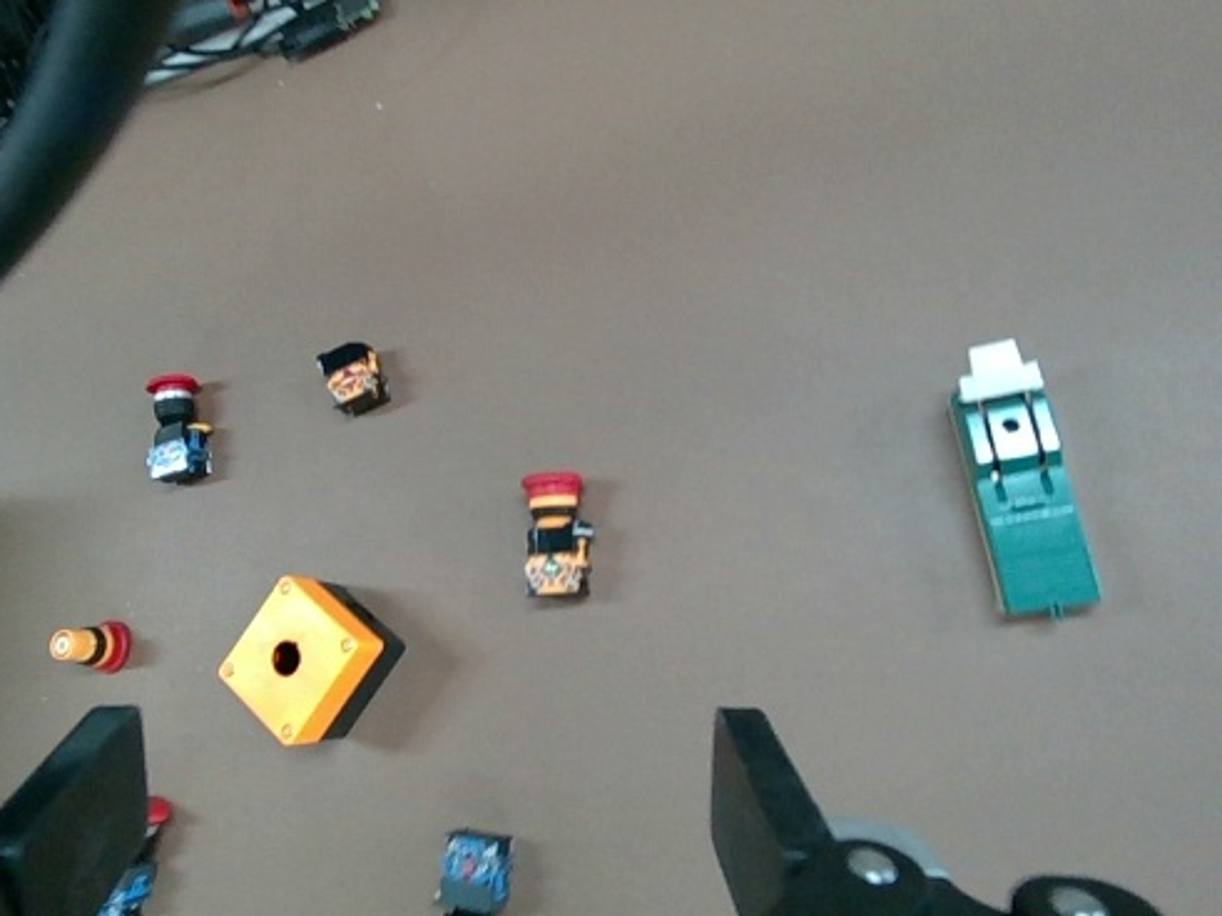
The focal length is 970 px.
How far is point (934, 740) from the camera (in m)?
0.508
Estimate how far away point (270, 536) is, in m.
0.698
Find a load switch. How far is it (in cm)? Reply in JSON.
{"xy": [1024, 504], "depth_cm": 49.0}
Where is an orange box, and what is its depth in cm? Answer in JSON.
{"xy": [309, 665], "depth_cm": 58.7}
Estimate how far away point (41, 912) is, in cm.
11.7
